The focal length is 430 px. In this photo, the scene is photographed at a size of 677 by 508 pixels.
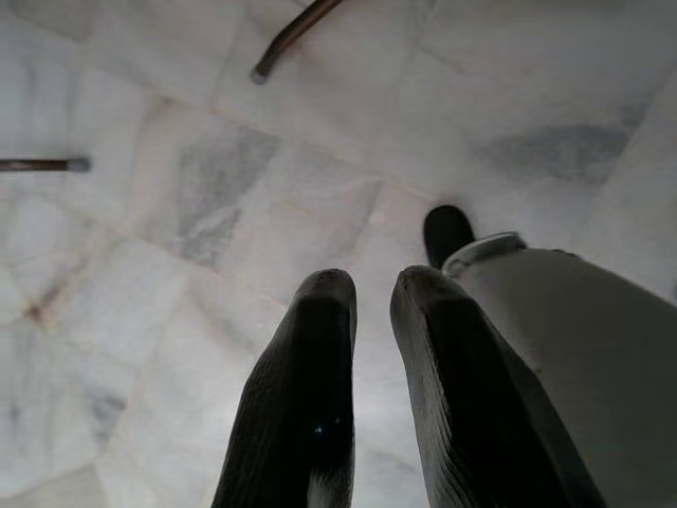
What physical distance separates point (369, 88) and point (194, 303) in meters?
0.470

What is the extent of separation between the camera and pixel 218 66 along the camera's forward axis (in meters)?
0.735

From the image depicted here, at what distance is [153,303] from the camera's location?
78.7 centimetres

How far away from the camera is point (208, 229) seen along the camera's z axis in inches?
29.30

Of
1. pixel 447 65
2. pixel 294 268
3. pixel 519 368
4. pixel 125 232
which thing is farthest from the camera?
pixel 125 232

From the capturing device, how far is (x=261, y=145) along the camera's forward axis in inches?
27.91

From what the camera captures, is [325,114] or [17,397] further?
[17,397]

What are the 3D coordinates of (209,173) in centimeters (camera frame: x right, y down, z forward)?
(-22.8, -13.9, 73.8)

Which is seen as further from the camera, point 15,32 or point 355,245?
point 15,32

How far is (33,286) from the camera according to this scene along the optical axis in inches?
33.94

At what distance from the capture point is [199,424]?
2.567 feet

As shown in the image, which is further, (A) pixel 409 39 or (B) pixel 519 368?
(A) pixel 409 39

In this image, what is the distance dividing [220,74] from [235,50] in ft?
0.156

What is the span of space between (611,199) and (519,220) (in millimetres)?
125

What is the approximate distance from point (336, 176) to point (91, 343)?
1.923 ft

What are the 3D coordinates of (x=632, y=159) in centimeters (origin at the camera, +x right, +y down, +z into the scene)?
(40.0, -13.1, 59.1)

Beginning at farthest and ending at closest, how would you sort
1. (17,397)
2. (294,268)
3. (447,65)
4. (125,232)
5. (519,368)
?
(17,397) > (125,232) > (294,268) > (447,65) > (519,368)

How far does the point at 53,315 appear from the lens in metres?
0.854

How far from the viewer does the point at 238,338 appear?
0.745 meters

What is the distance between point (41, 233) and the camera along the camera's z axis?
853mm

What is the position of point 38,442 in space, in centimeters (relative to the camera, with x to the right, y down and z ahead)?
(-62.9, 39.0, 88.4)

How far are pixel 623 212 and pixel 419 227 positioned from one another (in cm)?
28.2

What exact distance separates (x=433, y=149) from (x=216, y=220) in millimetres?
378
